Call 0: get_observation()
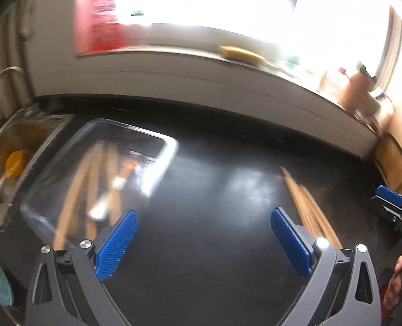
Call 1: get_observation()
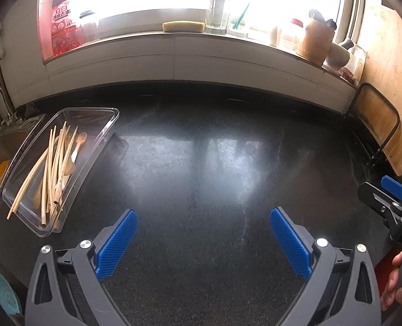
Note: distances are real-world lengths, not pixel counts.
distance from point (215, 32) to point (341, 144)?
Roughly 19.9 in.
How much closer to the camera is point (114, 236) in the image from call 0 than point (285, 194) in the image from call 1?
6.7 in.
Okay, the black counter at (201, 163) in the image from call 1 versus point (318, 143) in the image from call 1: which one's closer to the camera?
The black counter at (201, 163) in the image from call 1.
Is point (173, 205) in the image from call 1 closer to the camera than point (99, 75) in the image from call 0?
Yes.
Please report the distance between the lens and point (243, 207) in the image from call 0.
Roughly 11.1 in.
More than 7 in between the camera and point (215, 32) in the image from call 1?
Yes.
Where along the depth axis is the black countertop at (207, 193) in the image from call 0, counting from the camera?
Roughly 11.4 in.
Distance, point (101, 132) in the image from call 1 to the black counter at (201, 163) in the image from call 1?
Roughly 7.3 in.
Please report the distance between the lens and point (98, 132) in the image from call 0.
Roughly 12.2 in.
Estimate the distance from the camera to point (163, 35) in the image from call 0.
Roughly 13.3 in.
